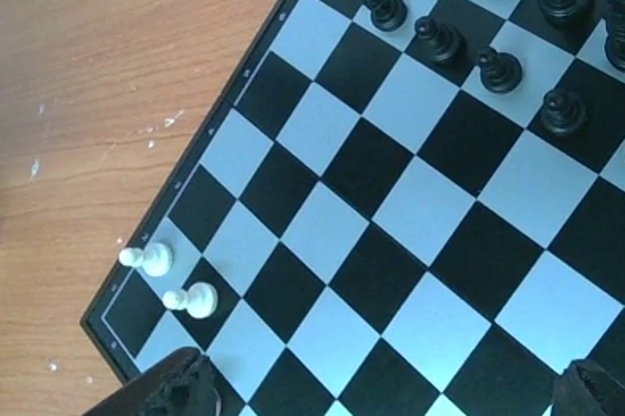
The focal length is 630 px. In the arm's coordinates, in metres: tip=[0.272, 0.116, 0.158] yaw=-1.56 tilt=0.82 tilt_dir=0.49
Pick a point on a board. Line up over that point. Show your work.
Board: pixel (411, 251)
Going straight down, the gripper lands at: (569, 340)
Gap right in the picture ~ -0.057 m
Gap up in the picture ~ 0.034 m
Picture right, in the arm's axes = (cos(yaw), sin(yaw)) = (cos(-1.56), sin(-1.56)) = (0.011, -1.000)
Picture up, in the arm's axes = (-sin(yaw), cos(yaw)) = (1.000, 0.011)
Move = gap right * picture right + gap up * picture up = -0.057 * (0.011, -1.000) + 0.034 * (1.000, 0.011) = (0.033, 0.057) m
Target = tip + move = (0.272, 0.116) + (0.033, 0.057) = (0.305, 0.173) m
Distance to move = sqrt(0.033**2 + 0.057**2) = 0.066 m
Already lined up (within 0.02 m)? 0.066 >= 0.02, so no
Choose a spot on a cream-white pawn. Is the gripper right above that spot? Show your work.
Cream-white pawn: pixel (153, 259)
Going straight down, the gripper lands at: (569, 340)
Gap right in the picture ~ -0.188 m
Gap up in the picture ~ 0.035 m
Picture right, in the arm's axes = (cos(yaw), sin(yaw)) = (cos(-1.56), sin(-1.56)) = (0.011, -1.000)
Picture up, in the arm's axes = (-sin(yaw), cos(yaw)) = (1.000, 0.011)
Move = gap right * picture right + gap up * picture up = -0.188 * (0.011, -1.000) + 0.035 * (1.000, 0.011) = (0.033, 0.188) m
Target = tip + move = (0.272, 0.116) + (0.033, 0.188) = (0.305, 0.304) m
Distance to move = sqrt(0.033**2 + 0.188**2) = 0.191 m
Lined up (within 0.02 m)? 0.191 >= 0.02, so no
